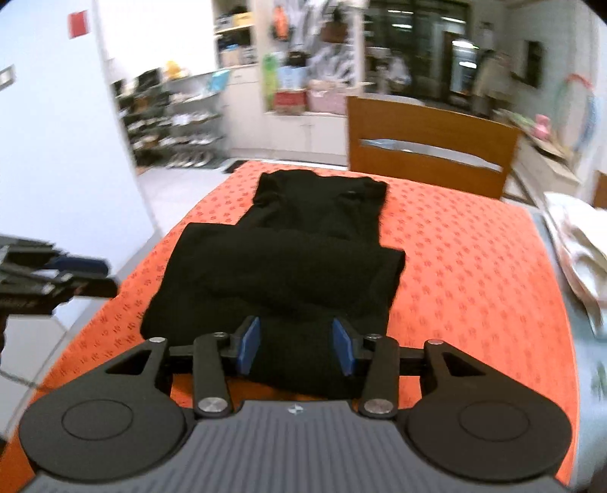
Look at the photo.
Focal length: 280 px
I want to know how far the spot at pixel (135, 239) is from the spot at pixel (282, 72).
Options: 1.78 m | 3.05 m
1.78 m
how far is it the spot at pixel (448, 170) to the spot at pixel (252, 148)
Options: 1.37 m | 2.28 m | 0.83 m
2.28 m
Please estimate how far the spot at pixel (170, 145) lies from the spot at pixel (304, 48).
Options: 1.65 m | 2.59 m
1.65 m
Which would the camera see as farther away: the spot at pixel (282, 72) or the spot at pixel (448, 170)?
Options: the spot at pixel (448, 170) | the spot at pixel (282, 72)
the spot at pixel (282, 72)
How much distance separates the camera from the spot at pixel (195, 43)?
Options: 0.94 m | 1.96 m
1.96 m
Does the spot at pixel (135, 239) or the spot at pixel (304, 48) sit farther from the camera?
Options: the spot at pixel (135, 239) | the spot at pixel (304, 48)
the spot at pixel (304, 48)
Report the depth value at the spot at pixel (170, 145).
Options: 2.59 m | 21.24 m | 10.53 m | 5.22 m
2.59 m
Depth reading at the spot at pixel (252, 148)?
Options: 4.92 m | 18.01 m | 2.57 m | 9.41 m
2.57 m
